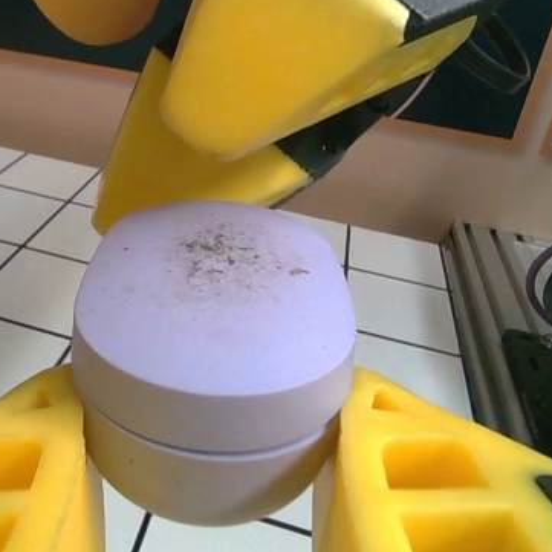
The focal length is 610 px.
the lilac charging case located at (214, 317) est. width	36 millimeters
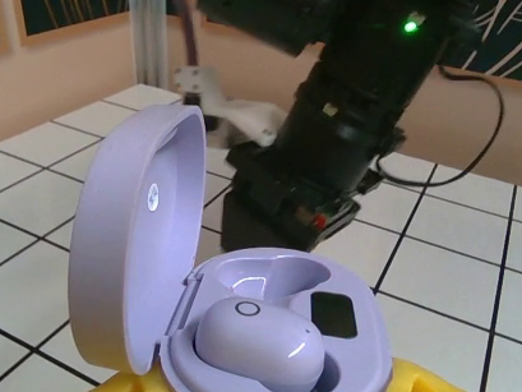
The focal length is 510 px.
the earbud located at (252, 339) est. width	12 millimeters
